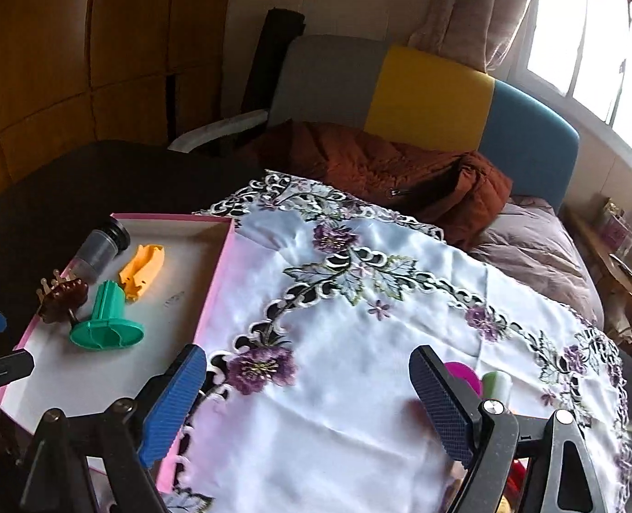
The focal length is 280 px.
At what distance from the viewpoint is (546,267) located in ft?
1.495

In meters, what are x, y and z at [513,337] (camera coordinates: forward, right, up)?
(0.300, 0.268, -0.105)

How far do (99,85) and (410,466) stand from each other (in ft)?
4.134

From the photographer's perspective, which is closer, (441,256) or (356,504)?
(356,504)

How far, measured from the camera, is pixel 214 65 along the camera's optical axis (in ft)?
3.752

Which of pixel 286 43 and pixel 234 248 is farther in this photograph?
pixel 286 43

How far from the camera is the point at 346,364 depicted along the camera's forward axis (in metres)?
0.243

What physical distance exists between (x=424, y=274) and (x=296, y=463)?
0.925 feet

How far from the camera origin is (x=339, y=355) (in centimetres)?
24.8

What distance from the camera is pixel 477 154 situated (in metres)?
0.647

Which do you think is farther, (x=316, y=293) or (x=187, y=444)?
(x=316, y=293)

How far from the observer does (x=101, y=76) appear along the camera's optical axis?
2.075 ft

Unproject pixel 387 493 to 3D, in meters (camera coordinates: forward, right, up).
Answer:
(0.155, 0.057, -0.181)

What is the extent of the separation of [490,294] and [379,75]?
0.781 metres

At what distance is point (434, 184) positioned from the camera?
61.9 cm

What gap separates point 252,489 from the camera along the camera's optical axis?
0.472 feet

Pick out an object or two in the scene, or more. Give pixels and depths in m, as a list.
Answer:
- floral cloth [355, 315]: 0.286 m
- tray [213, 278]: 0.250 m

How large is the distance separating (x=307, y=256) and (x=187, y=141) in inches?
22.99
